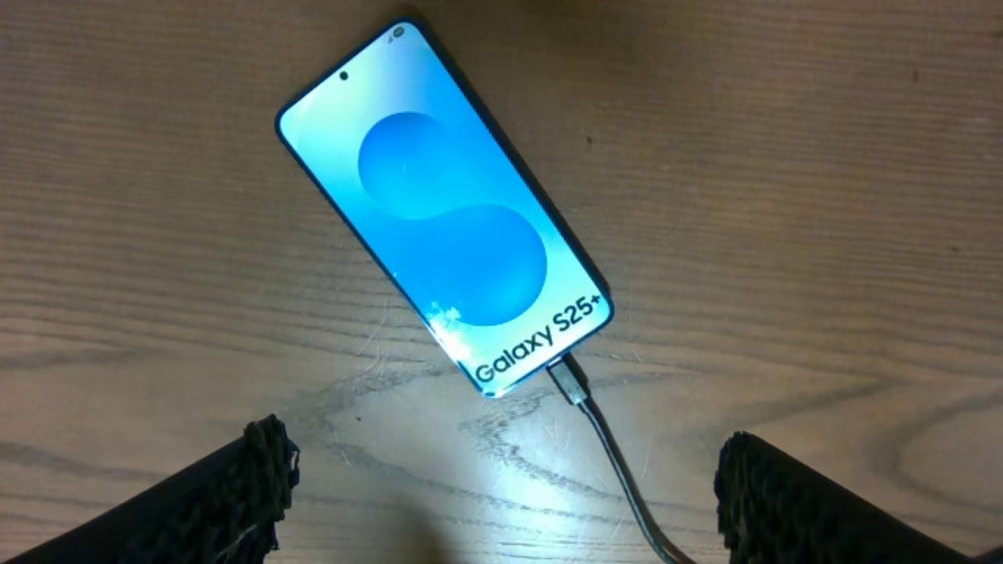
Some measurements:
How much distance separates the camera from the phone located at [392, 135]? Close to 212 mm.
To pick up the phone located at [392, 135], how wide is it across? Approximately 76 mm.
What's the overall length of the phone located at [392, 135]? 156 mm or so.
